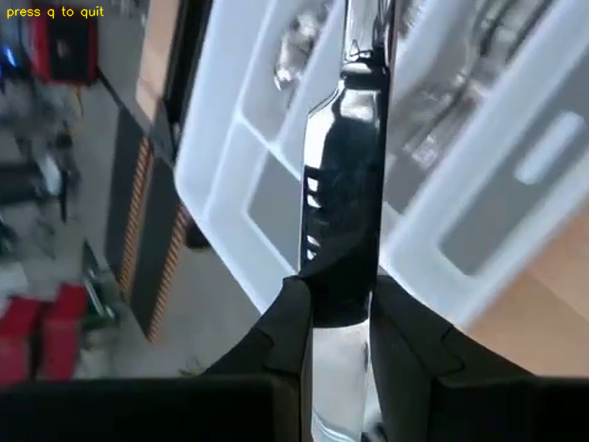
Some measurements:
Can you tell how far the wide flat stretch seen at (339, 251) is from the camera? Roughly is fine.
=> 96mm
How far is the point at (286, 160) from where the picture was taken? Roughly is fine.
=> 300mm
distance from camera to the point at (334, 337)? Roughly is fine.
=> 98mm
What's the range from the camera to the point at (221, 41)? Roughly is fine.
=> 343mm
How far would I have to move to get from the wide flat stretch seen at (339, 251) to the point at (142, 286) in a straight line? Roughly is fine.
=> 3186mm
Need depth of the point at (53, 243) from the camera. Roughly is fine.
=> 4824mm
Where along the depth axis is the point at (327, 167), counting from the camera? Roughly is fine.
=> 93mm
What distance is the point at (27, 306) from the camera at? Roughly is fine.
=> 3079mm
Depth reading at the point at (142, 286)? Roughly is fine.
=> 3028mm
